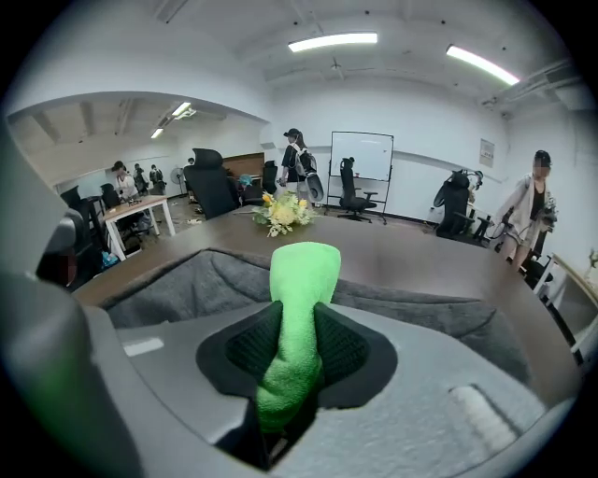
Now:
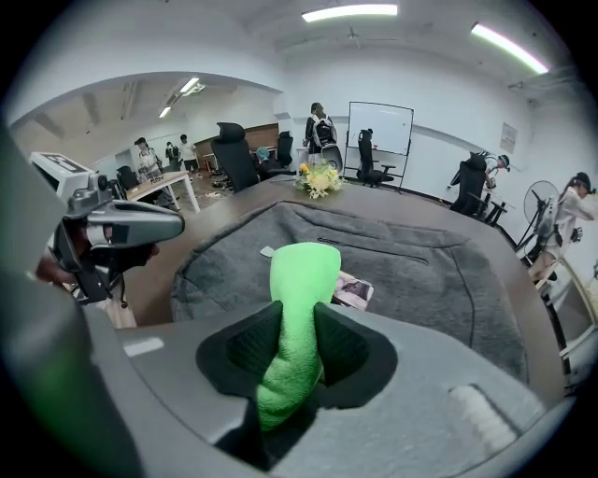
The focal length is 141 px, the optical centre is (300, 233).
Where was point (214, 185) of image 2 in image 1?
[197, 211]
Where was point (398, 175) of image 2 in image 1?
[381, 201]
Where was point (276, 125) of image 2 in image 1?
[261, 154]
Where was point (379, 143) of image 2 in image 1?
[361, 170]
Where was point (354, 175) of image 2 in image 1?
[337, 203]
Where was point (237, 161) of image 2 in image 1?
[213, 188]
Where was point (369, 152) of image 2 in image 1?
[351, 180]
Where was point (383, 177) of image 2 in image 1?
[366, 204]
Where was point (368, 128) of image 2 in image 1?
[350, 156]
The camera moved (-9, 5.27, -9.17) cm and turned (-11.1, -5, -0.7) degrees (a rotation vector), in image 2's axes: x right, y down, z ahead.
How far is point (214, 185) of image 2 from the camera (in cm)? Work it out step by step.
Match in image 1: (197, 211)
Lens distortion: too large to triangulate
Estimated depth ≈ 322.6 cm
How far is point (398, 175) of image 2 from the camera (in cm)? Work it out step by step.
Match in image 1: (381, 201)
Lens distortion: too large to triangulate
Estimated depth ≈ 239.4 cm
